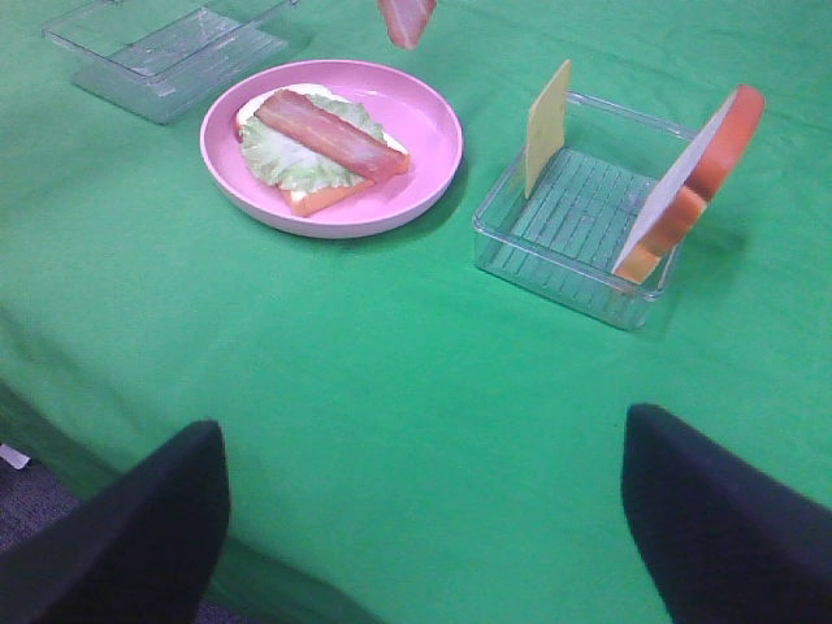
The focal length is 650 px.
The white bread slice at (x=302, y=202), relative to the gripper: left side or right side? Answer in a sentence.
To bring the tool in line with the white bread slice at (x=302, y=202), nudge it left.
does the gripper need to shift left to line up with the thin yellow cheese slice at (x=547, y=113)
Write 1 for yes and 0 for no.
0
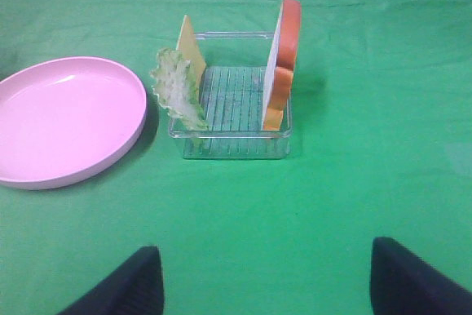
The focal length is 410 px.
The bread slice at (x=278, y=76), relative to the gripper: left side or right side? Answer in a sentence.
To bring the tool in line with the bread slice at (x=278, y=76), nudge it right.
